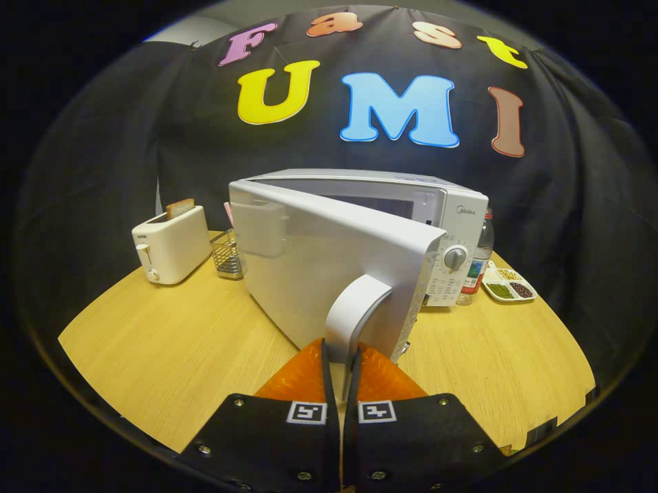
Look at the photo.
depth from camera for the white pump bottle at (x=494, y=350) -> I can't answer that: there isn't a white pump bottle in the photo.
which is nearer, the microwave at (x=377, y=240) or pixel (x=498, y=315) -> The microwave at (x=377, y=240)
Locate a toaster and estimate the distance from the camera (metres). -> (x=170, y=244), 0.413 m
